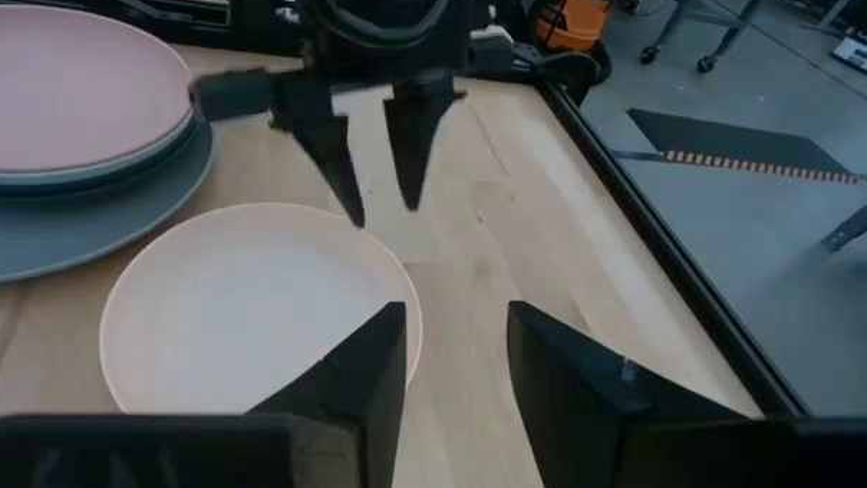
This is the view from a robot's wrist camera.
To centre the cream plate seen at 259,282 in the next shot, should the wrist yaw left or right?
Left.

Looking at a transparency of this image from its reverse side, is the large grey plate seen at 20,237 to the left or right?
Right.

